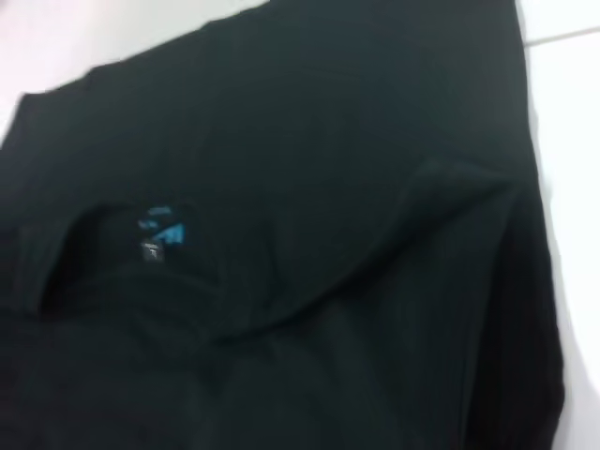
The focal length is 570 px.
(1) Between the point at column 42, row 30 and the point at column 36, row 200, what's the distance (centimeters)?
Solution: 42.4 cm.
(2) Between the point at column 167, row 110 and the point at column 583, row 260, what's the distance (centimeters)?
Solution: 36.4 cm.
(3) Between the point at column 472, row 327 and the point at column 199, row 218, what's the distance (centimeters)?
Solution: 20.7 cm.
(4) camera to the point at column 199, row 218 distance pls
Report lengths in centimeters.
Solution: 39.7 cm.
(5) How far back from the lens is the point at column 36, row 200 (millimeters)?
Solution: 518 mm.
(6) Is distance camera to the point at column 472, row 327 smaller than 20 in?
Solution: Yes.
